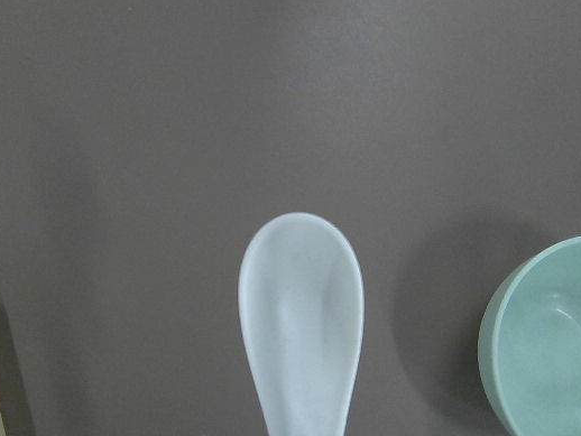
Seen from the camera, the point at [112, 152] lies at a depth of 32 cm.
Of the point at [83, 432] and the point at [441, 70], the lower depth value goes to the point at [83, 432].
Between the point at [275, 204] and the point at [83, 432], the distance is 17 cm.
